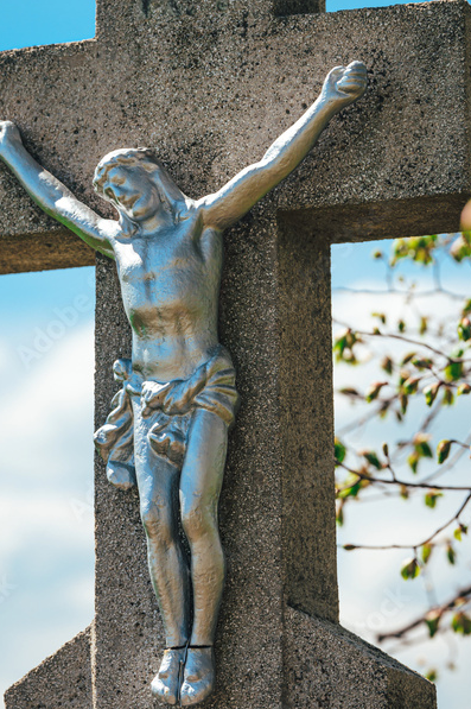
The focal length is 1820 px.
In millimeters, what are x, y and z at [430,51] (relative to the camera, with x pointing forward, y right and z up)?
(6067, 648, 1008)

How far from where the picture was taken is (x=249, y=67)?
6283 mm

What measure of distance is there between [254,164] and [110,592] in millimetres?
1510

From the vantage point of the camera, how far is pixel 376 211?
6175 mm

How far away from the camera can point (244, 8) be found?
20.8ft

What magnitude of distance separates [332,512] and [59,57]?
1.91 metres

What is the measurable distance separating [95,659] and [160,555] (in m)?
0.48

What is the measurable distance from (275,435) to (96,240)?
3.12 feet

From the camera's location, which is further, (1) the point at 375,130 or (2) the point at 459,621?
(2) the point at 459,621

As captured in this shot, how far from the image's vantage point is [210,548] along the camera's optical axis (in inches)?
231

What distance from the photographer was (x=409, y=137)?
6050mm

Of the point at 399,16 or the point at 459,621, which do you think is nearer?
the point at 399,16

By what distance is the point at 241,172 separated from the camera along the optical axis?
239 inches

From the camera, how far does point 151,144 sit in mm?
6351

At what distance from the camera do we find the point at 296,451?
607 cm

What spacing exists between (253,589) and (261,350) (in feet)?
2.57

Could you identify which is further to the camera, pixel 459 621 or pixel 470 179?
pixel 459 621

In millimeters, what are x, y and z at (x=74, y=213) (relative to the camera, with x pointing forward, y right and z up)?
(6355, -564, 494)

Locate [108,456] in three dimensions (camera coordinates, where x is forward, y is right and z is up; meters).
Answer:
(6.16, -0.43, -0.34)

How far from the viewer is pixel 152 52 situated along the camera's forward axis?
643 cm

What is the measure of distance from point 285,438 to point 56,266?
1.42 m
